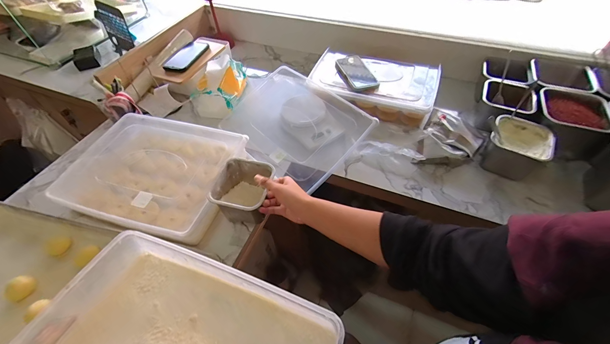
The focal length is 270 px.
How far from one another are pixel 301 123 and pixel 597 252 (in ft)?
2.02

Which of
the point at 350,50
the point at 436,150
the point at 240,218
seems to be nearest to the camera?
the point at 240,218

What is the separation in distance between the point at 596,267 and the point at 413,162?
1.661 feet

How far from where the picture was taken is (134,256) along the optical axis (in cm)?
43.5

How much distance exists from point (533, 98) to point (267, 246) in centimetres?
91.3

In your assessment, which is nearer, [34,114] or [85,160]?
[85,160]

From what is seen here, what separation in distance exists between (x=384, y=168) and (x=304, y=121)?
9.42 inches

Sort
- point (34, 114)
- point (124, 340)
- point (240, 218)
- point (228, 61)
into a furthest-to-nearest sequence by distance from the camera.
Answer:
point (34, 114)
point (228, 61)
point (240, 218)
point (124, 340)

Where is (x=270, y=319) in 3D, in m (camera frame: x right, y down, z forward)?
(-0.047, 0.199, 0.365)

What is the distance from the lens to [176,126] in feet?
2.35

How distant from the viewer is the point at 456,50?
2.590 ft

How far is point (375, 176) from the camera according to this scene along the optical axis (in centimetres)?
67.5

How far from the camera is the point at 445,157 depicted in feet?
2.10

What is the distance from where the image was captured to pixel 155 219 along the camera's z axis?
56.5 cm

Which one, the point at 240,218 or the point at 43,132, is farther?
the point at 43,132

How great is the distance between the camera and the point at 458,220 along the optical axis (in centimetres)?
59.6

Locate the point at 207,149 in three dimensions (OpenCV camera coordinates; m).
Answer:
(-0.250, -0.057, 0.696)

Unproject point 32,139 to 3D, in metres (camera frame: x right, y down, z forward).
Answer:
(-1.100, -0.133, 1.095)

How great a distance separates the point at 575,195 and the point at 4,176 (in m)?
2.06

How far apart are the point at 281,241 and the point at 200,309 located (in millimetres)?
853

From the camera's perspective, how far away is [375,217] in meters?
0.43

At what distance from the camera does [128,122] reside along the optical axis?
71.8 centimetres

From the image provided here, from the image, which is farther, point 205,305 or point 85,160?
point 85,160
